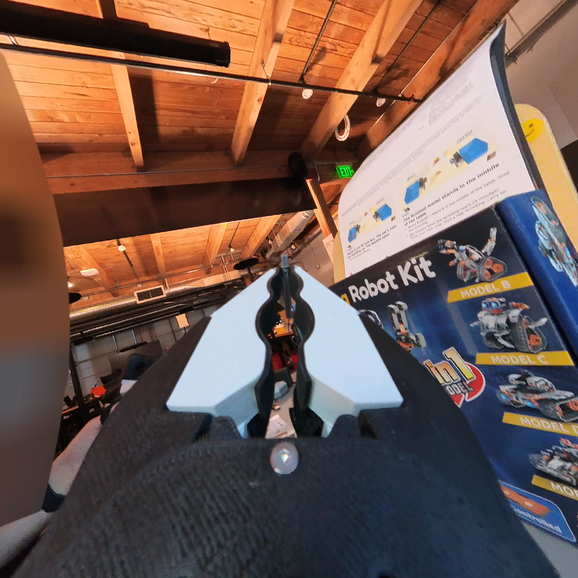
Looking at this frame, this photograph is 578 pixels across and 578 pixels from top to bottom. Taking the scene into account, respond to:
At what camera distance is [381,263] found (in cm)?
22.5

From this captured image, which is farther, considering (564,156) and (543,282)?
(564,156)

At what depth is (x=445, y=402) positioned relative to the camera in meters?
0.064

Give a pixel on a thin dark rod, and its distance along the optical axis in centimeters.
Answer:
(286,290), 13.7 centimeters

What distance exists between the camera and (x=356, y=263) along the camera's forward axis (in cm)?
44.5

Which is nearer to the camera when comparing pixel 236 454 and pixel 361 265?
pixel 236 454

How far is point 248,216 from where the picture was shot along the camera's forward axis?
3386 mm

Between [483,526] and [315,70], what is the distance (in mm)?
3802

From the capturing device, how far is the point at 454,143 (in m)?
0.292

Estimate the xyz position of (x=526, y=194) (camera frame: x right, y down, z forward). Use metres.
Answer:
(0.144, -0.058, 0.147)

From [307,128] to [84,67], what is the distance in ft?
8.683

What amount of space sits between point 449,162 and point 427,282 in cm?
20.5

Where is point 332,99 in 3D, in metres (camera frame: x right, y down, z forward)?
(0.575, -2.517, 3.226)

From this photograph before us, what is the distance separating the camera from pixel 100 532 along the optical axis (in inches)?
1.61

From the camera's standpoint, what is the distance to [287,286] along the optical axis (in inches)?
5.31

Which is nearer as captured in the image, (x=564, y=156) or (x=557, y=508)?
(x=557, y=508)

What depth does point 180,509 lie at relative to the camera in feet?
0.142

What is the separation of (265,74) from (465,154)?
2.892 meters
